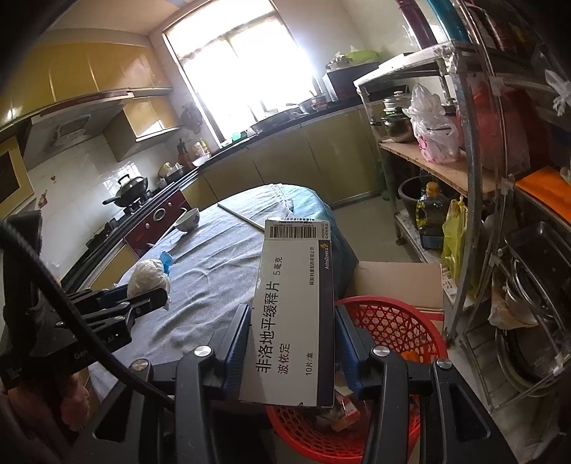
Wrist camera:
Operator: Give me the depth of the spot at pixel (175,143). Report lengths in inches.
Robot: The spot at pixel (175,143) sits about 73.4 inches away.
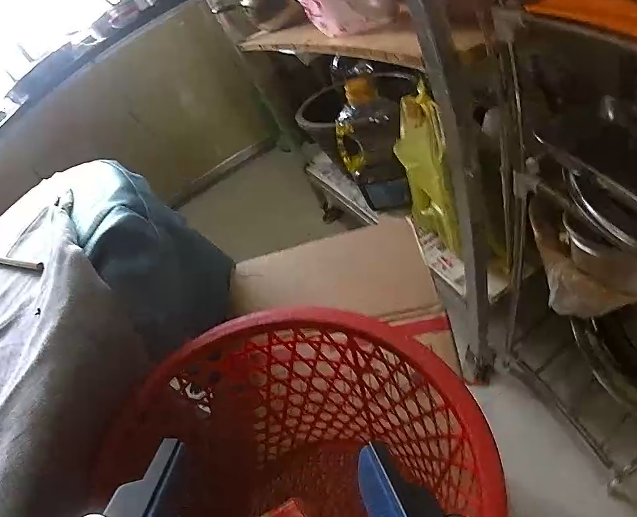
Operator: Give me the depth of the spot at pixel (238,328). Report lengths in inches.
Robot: The spot at pixel (238,328) sits about 9.4 inches away.
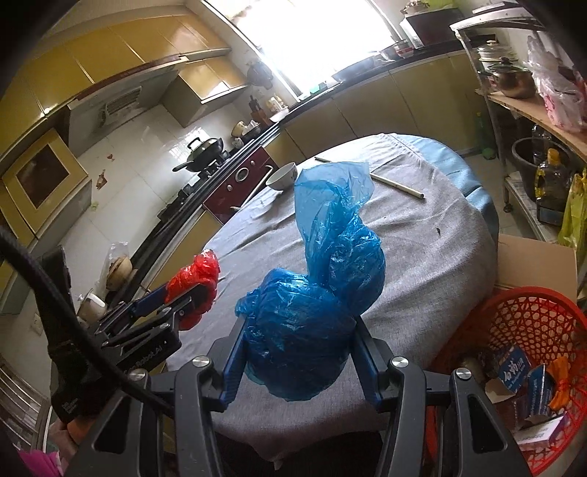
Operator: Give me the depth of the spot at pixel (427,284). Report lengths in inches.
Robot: The spot at pixel (427,284) sits about 8.2 inches away.
